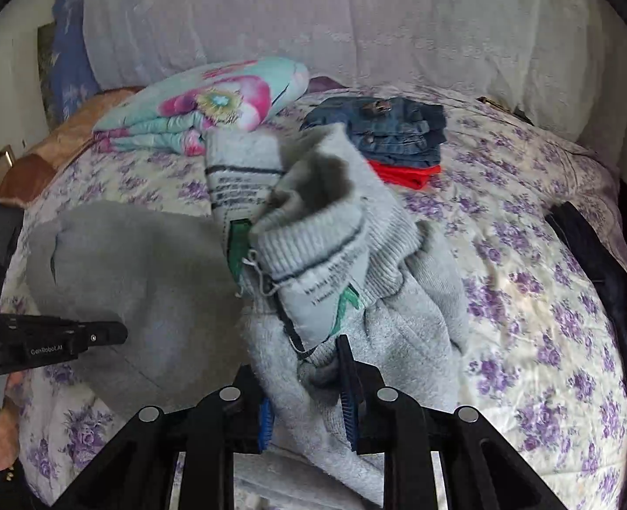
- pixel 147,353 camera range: 19.3 cm
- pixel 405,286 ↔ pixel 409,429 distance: 7.7 cm
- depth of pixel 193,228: 28.2 cm
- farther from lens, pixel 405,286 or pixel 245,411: pixel 405,286
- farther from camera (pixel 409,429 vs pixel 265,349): pixel 265,349
